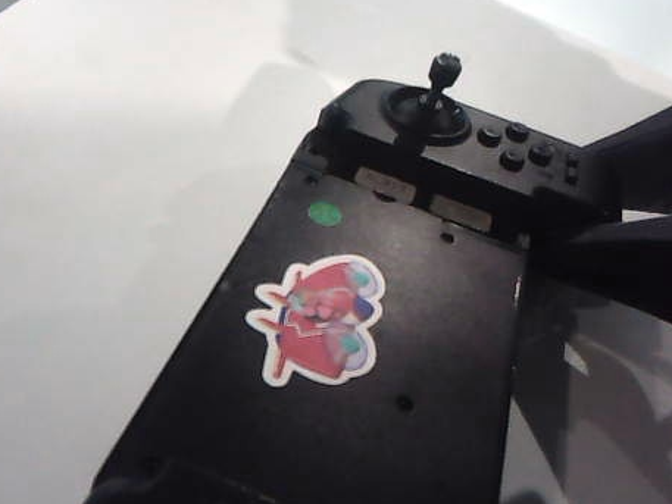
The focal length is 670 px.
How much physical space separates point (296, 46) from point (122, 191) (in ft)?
0.436

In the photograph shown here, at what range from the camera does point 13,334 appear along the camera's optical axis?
0.170m

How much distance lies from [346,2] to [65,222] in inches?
8.59

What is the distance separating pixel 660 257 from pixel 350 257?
9.1 centimetres

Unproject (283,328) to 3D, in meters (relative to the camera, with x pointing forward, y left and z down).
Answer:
(0.163, 0.013, 0.019)

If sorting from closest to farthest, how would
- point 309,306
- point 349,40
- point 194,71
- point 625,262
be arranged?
point 309,306 → point 625,262 → point 194,71 → point 349,40

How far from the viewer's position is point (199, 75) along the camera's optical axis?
10.76 inches

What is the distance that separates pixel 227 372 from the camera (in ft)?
0.490

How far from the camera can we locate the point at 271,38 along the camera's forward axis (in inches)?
12.19

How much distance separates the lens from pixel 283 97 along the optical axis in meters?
0.281

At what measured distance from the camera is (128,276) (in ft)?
0.637

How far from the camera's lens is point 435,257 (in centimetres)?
19.7

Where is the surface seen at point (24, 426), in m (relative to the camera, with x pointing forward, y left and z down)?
(0.155, 0.074, 0.042)

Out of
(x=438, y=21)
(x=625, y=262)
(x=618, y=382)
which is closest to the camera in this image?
(x=625, y=262)

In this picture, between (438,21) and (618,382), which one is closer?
(618,382)

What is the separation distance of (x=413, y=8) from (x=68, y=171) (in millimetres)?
236

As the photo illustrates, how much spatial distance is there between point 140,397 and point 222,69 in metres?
0.160

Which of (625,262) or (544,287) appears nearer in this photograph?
(625,262)

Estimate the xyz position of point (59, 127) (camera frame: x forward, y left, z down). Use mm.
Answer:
(228, 96, -43)

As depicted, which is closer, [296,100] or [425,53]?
[296,100]

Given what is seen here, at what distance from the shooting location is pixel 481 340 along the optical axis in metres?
0.180

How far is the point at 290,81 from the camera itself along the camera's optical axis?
0.953 ft

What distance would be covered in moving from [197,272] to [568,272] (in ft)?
0.395
